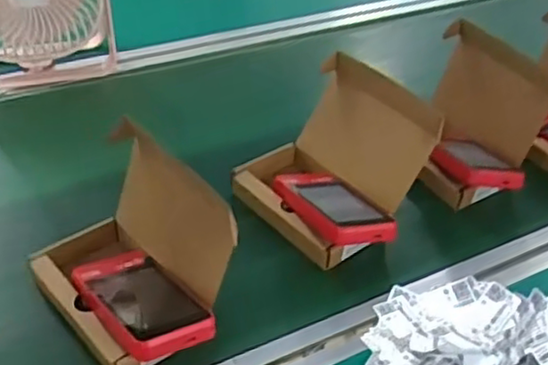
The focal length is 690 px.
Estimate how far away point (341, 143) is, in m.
0.568
